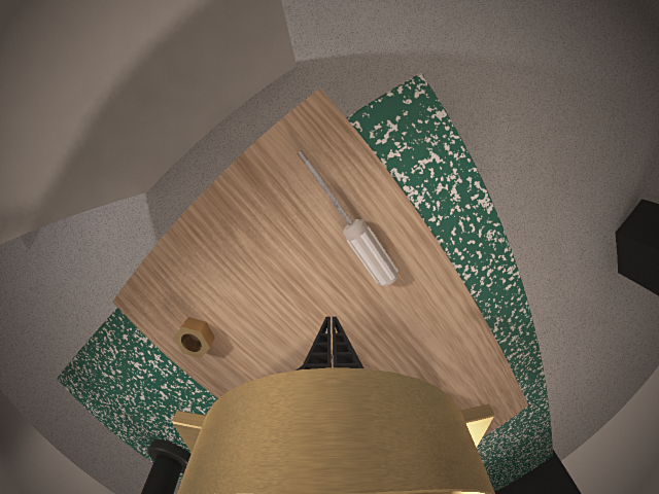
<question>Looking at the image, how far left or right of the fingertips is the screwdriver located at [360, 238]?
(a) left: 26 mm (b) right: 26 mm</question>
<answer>b</answer>
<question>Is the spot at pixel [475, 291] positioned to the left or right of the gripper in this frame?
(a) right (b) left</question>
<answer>a</answer>
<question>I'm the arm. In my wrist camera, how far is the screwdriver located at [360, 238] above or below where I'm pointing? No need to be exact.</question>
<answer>up: 17 mm</answer>
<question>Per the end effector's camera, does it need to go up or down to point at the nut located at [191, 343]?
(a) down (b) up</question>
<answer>a</answer>
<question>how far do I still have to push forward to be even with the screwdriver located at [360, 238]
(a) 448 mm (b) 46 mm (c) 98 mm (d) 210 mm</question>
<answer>c</answer>
